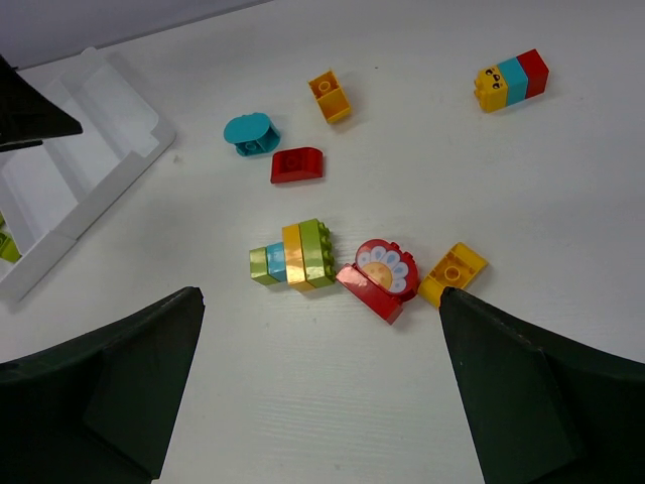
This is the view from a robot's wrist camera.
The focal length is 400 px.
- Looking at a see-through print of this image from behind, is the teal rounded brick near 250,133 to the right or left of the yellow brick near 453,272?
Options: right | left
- right
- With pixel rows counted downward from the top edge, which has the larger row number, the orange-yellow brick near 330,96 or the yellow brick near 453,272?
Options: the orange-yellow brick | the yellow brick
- the yellow brick
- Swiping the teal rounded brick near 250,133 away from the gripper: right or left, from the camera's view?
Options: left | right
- left
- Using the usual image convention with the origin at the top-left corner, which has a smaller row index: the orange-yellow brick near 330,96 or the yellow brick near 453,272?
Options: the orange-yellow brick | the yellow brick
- the orange-yellow brick
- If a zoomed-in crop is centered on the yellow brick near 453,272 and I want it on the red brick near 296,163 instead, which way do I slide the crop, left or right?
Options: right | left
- left
